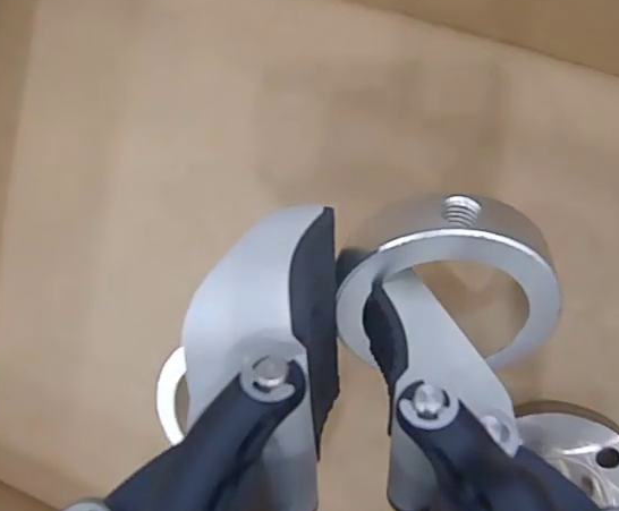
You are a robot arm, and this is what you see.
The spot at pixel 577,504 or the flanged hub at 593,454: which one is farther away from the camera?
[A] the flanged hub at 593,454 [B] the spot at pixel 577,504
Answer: [A]
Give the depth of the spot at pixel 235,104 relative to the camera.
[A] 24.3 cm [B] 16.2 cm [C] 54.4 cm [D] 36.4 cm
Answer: [B]
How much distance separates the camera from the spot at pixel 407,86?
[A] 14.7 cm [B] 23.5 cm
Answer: [A]
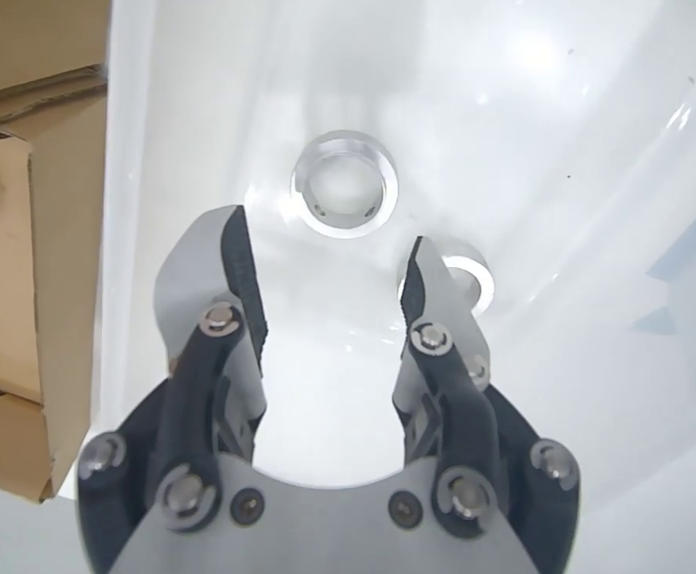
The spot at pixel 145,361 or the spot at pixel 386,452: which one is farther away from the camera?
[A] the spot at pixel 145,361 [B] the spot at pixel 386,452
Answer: [B]
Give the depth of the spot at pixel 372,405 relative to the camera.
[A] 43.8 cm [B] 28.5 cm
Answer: [B]
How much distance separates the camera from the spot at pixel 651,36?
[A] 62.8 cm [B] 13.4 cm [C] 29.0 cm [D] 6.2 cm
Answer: [B]
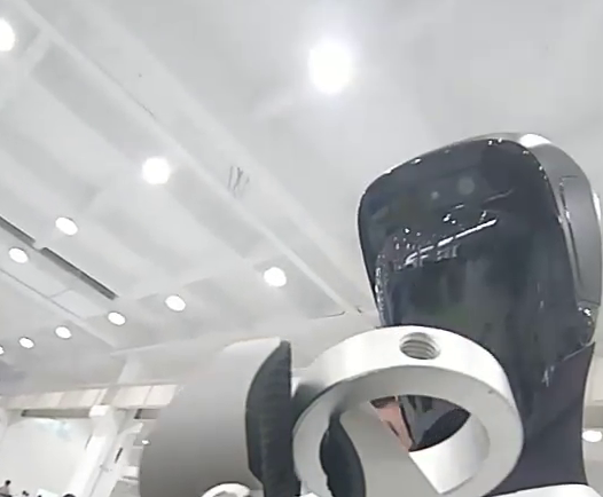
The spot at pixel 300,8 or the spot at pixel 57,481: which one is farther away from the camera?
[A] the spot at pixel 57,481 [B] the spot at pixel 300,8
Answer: [A]
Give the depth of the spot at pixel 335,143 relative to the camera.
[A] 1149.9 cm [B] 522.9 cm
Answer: [B]
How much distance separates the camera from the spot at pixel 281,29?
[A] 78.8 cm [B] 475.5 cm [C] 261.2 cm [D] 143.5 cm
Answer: [B]
